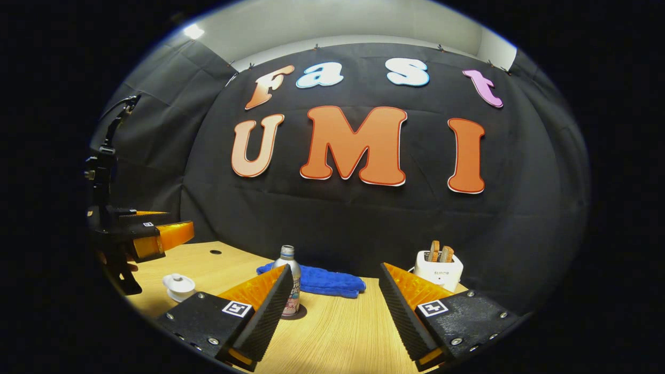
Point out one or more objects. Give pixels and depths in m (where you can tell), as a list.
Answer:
- teacup [178, 285]
- bottle [289, 260]
- coaster [300, 314]: 0.302 m

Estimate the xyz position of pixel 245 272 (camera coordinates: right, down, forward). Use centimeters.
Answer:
(-29.6, 32.4, 46.3)

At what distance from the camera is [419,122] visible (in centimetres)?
49.9

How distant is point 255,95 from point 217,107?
380mm

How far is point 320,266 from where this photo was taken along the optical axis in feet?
1.91

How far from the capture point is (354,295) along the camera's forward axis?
412 mm

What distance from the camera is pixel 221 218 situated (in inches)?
27.92

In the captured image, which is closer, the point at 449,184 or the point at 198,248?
the point at 449,184

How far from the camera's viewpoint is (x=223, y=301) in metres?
0.06

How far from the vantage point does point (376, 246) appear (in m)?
0.53

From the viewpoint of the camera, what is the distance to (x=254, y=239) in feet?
2.14

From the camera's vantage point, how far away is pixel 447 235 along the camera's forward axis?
44.5cm

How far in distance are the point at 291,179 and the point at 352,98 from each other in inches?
16.88

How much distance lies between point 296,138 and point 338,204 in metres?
0.33

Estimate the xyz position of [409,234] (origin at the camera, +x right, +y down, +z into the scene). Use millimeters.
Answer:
(246, 171, 495)

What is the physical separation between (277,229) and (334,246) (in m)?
0.23

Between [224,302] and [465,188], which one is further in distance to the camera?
[465,188]

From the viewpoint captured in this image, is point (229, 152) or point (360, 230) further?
point (229, 152)
